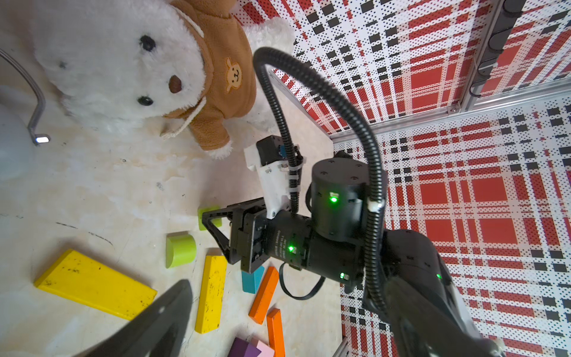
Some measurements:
the plush bear located at (117,61) lateral side relative to the gripper ... left
gripper advance needed to reach the plush bear located at (117,61) ... 0.116 meters
Wrist-cam up/down from the gripper's centerline toward the plush bear located at (117,61) ... up
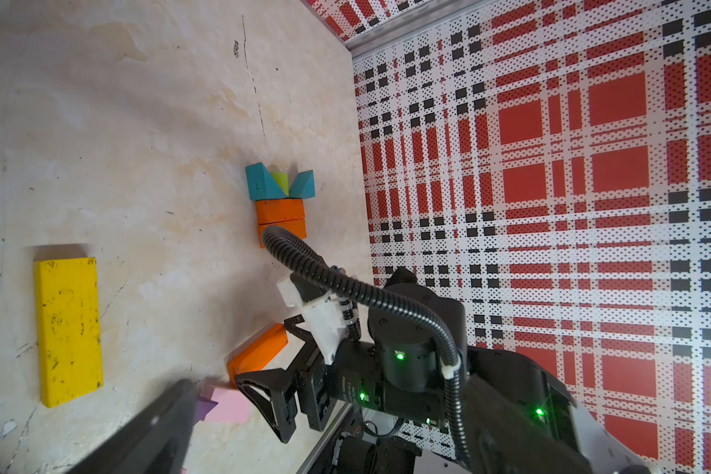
the lime cylinder located at (280,182) lateral side relative to the gripper ... left
gripper advance needed to reach the lime cylinder located at (280,182) ... 0.310 meters
